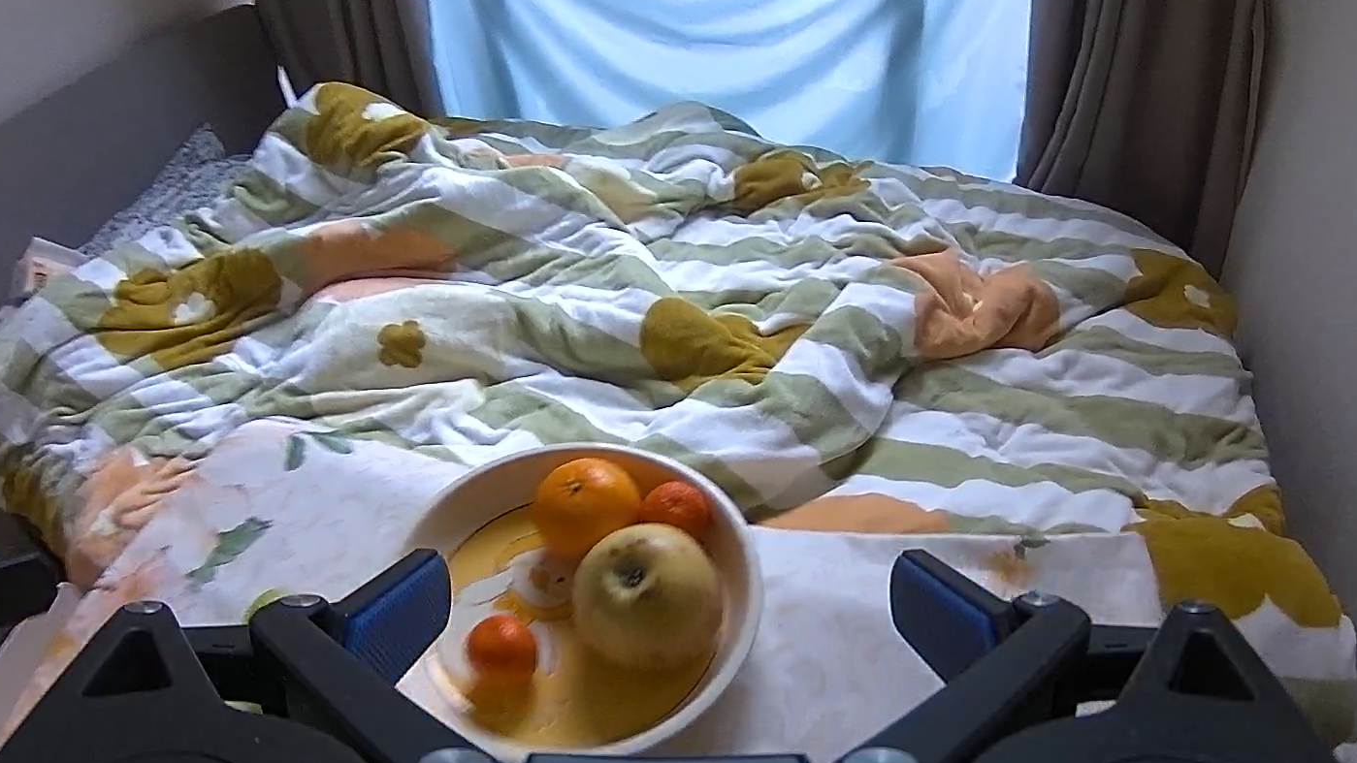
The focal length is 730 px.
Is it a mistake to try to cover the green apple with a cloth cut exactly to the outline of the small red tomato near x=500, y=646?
yes
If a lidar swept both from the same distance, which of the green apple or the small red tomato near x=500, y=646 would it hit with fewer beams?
the small red tomato
